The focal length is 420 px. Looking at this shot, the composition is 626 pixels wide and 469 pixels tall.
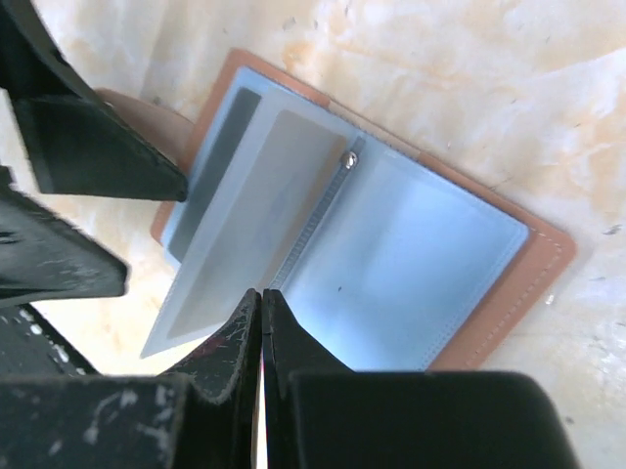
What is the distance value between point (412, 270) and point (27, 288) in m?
0.14

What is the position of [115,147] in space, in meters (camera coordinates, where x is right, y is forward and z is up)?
(-0.089, 0.183, 0.040)

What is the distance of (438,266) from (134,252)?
0.16m

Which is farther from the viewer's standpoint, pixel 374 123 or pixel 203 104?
pixel 203 104

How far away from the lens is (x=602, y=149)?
137 millimetres

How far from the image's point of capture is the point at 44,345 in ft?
0.90

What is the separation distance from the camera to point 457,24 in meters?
0.15

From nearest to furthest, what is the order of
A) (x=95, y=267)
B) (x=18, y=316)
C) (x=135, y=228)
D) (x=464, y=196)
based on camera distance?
1. (x=95, y=267)
2. (x=464, y=196)
3. (x=135, y=228)
4. (x=18, y=316)

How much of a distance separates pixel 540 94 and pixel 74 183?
19.6 cm

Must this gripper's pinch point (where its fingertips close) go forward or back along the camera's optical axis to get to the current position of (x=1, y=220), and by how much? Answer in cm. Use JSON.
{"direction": "back", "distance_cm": 2.9}

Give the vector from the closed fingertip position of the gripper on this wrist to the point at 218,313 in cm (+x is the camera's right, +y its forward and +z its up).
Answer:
(-2.1, 2.1, -1.0)

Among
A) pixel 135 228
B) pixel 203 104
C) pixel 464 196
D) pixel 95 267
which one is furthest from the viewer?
pixel 135 228

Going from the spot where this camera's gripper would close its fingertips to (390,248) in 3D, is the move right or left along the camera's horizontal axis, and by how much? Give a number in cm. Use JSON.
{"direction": "right", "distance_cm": 4.6}

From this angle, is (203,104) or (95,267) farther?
(203,104)

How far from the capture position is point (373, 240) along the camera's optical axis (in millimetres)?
168

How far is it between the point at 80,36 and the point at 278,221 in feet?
0.63

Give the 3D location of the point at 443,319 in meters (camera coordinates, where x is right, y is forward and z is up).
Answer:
(0.047, 0.158, -0.031)

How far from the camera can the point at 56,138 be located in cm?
18.2

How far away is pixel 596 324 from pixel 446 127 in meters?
0.08

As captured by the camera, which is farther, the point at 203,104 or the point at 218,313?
the point at 203,104

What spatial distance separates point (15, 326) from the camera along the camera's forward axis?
0.949 feet

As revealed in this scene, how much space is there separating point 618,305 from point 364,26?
0.13 meters

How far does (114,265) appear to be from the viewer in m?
0.13

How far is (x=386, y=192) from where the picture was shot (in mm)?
164

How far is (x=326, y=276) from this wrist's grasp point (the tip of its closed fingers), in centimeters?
3.7

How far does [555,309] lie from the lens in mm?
144

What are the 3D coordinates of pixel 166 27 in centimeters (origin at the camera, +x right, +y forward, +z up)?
(-7.7, 21.5, 10.8)
